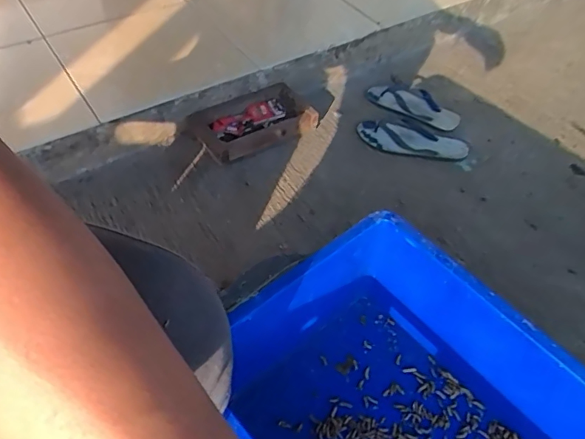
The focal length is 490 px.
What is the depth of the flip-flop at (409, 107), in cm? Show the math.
Endpoints: (370, 87), (459, 123)
Real span ≈ 25.6 cm
Span in the image = √((459 − 370)² + (123 − 87)²) = 96 px
Depth = focal length × real span / span in the image = 490 × 25.6 / 96 = 130.7 cm
